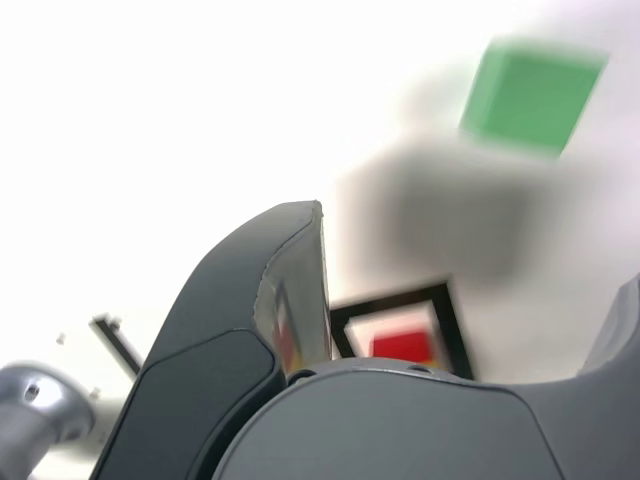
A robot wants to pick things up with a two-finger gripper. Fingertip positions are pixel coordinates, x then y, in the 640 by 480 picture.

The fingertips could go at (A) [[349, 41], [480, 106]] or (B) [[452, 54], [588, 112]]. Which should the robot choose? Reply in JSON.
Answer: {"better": "B", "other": "finger_hits_object"}

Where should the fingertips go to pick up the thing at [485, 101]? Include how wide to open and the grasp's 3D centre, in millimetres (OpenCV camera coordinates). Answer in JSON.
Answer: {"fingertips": [[458, 155], [578, 14]], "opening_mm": 78, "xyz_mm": [97, -74, 192]}

